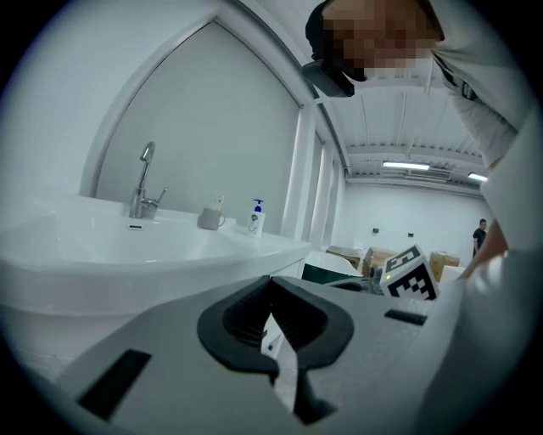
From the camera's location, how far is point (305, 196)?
1.607 m

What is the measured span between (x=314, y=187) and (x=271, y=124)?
4.621ft

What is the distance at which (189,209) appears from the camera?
0.684 m

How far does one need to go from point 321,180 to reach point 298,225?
4.649 ft

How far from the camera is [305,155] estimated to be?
59.30 inches

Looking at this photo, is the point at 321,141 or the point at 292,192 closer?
the point at 292,192

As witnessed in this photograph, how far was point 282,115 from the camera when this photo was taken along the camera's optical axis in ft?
4.276

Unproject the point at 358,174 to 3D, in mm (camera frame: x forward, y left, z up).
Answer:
(3820, -3111, 1419)

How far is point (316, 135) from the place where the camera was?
2185 mm

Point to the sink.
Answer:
(127, 247)

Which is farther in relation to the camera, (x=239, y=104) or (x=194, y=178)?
(x=239, y=104)

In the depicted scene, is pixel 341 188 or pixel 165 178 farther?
pixel 341 188

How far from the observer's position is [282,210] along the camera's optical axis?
1.511m

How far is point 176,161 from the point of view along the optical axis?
58.4 cm

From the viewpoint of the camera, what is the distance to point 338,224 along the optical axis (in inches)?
134.19

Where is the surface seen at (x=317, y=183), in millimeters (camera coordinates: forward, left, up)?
(2365, -946, 628)

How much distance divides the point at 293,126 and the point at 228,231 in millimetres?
1673

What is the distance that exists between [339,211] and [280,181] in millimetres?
2778
